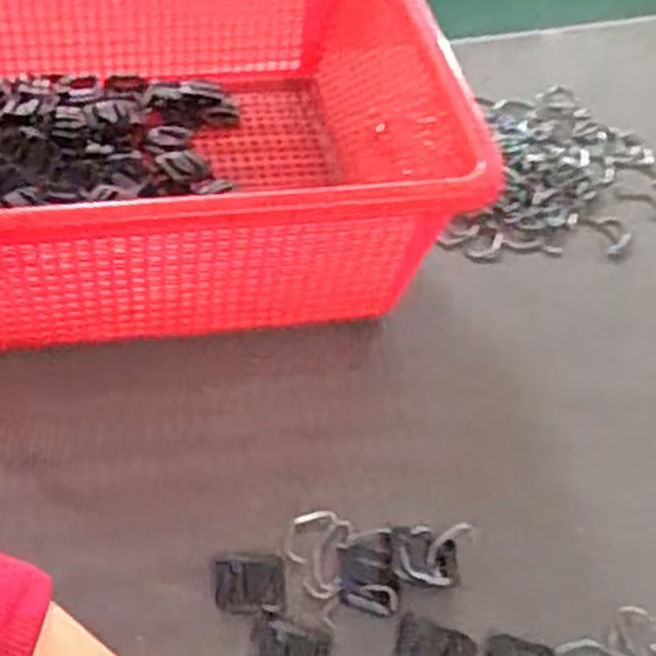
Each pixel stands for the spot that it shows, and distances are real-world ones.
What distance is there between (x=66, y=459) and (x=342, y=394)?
0.16 m

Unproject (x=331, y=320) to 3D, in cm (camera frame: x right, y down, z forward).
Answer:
(0.1, -0.4, 53.7)

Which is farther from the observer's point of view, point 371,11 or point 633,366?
point 371,11

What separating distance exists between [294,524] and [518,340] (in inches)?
7.43

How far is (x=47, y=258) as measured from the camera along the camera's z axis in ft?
1.41

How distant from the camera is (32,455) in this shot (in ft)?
1.51

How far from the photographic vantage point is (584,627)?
44.3 cm

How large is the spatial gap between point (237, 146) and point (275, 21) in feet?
0.35

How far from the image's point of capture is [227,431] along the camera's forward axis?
1.614ft

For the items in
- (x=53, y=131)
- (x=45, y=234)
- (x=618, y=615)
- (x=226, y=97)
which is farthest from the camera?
(x=226, y=97)

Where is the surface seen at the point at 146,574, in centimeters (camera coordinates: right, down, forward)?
(-8.9, 12.1, 42.6)

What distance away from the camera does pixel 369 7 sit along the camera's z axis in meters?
0.67

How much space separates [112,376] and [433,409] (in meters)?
0.19

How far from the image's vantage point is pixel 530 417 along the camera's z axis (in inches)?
20.41

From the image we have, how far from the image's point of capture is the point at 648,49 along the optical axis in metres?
0.81

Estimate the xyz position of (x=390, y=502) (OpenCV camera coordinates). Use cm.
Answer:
(3.2, 9.2, 47.1)

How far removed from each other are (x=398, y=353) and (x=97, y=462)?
7.41 inches

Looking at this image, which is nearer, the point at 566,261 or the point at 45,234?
the point at 45,234

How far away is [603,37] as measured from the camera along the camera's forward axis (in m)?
0.81

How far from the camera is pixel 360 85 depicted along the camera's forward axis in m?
0.70

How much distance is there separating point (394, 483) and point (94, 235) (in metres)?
0.20

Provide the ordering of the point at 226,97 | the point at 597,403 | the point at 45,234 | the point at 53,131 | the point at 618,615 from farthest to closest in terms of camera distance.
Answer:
the point at 226,97, the point at 53,131, the point at 597,403, the point at 618,615, the point at 45,234
